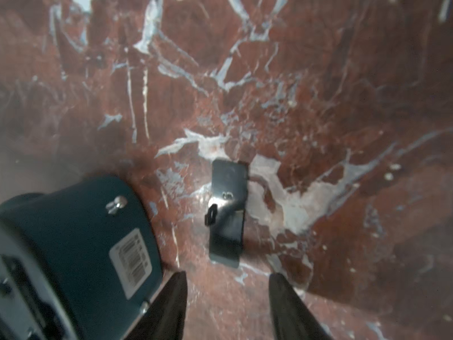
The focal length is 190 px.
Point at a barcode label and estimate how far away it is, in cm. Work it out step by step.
Position in the image: (129, 256)
Opposite edges: (116, 270), (148, 257)
Span in pixels = sqrt((148 - 116)**2 + (270 - 257)**2) = 35 px
True span ~ 1.9 cm
Distance = focal length * true span / span in pixels = 190 * 1.9 / 35 = 10.3 cm
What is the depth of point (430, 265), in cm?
7.3
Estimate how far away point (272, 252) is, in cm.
9.6
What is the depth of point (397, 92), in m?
0.06
